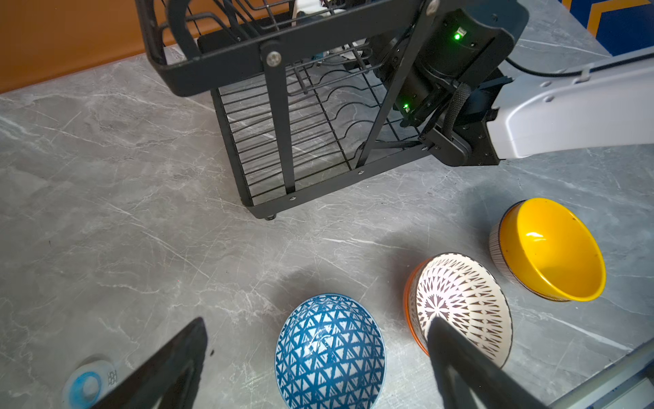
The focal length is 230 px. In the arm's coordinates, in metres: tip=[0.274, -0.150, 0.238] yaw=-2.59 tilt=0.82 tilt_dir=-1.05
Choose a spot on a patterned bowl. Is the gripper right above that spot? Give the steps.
Patterned bowl: at (330, 352)
Where the gripper would land: (314, 305)
Gap right in the image ≈ 0.020 m
Gap up in the image ≈ -0.052 m
Image right, in the arm's axes = (cos(yaw), sin(yaw)) = (cos(-2.59), sin(-2.59)) = (-0.852, -0.524)
Image up, in the arm's axes = (-sin(yaw), cos(yaw)) = (0.524, -0.852)
Move = gap right × image right + gap up × image up = 0.020 × (-0.852, -0.524) + (-0.052) × (0.524, -0.852) = (-0.044, 0.034) m
New position = tip + move = (0.274, -0.150) + (-0.044, 0.034) = (0.230, -0.116) m
Length of the move = √((-0.044)² + 0.034²) = 0.056 m
Lined up (within 0.02 m)? 0.056 ≥ 0.02, so no
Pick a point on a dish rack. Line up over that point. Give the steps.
Dish rack: at (312, 131)
Where the gripper would land: (314, 305)
Gap right in the image ≈ -0.006 m
Gap up in the image ≈ 0.247 m
Image right, in the arm's axes = (cos(yaw), sin(yaw)) = (cos(-2.59), sin(-2.59)) = (-0.852, -0.524)
Image up, in the arm's axes = (-sin(yaw), cos(yaw)) = (0.524, -0.852)
Move = gap right × image right + gap up × image up = -0.006 × (-0.852, -0.524) + 0.247 × (0.524, -0.852) = (0.135, -0.207) m
New position = tip + move = (0.274, -0.150) + (0.135, -0.207) = (0.409, -0.357) m
Length of the move = √(0.135² + (-0.207)²) = 0.247 m
Lined up before moving (within 0.02 m)? 0.247 ≥ 0.02, so no
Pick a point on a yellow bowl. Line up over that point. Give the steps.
Yellow bowl: at (546, 244)
Where the gripper would land: (314, 305)
Gap right in the image ≈ 0.303 m
Gap up in the image ≈ 0.066 m
Image right, in the arm's axes = (cos(yaw), sin(yaw)) = (cos(-2.59), sin(-2.59)) = (-0.852, -0.524)
Image up, in the arm's axes = (-sin(yaw), cos(yaw)) = (0.524, -0.852)
Move = gap right × image right + gap up × image up = 0.303 × (-0.852, -0.524) + 0.066 × (0.524, -0.852) = (-0.224, -0.215) m
New position = tip + move = (0.274, -0.150) + (-0.224, -0.215) = (0.050, -0.365) m
Length of the move = √((-0.224)² + (-0.215)²) = 0.310 m
Lined up before moving (within 0.02 m)? 0.310 ≥ 0.02, so no
